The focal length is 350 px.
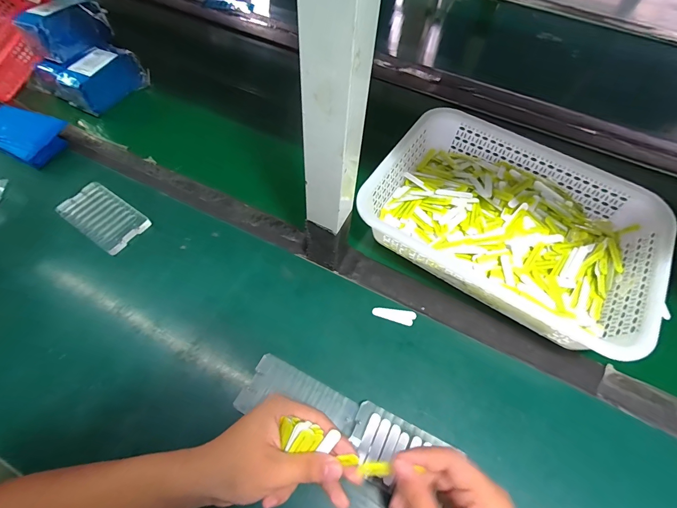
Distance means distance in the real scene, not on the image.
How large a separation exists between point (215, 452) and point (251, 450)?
0.03 m

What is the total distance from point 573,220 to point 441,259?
20.0 centimetres

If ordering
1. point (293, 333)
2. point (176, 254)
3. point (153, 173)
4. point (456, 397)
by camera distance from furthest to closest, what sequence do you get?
point (153, 173) > point (176, 254) > point (293, 333) > point (456, 397)

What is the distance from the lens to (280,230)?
0.50 meters

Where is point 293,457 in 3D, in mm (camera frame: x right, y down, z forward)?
(-37, 169, 287)

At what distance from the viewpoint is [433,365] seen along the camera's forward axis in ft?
1.35

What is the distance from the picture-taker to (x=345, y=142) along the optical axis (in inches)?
11.27

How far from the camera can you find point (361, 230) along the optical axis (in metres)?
0.59

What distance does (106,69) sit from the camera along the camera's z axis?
24.03 inches

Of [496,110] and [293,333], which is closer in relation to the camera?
[293,333]

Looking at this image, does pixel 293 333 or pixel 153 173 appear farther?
pixel 153 173

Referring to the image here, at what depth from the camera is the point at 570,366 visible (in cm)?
41.3

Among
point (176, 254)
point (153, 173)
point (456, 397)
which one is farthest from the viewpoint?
point (153, 173)

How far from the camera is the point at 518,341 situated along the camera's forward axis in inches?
16.80

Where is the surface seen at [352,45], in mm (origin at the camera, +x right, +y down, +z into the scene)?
(9, -132, 218)

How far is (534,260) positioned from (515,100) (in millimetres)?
419

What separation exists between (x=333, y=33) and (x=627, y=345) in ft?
1.37

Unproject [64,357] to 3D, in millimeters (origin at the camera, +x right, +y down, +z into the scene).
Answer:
(-326, 123, 410)

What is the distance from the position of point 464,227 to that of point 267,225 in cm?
27.9

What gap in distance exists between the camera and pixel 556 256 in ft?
1.51

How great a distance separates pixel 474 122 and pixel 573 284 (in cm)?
27.2

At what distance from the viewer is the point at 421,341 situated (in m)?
0.42

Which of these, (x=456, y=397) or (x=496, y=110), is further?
(x=496, y=110)
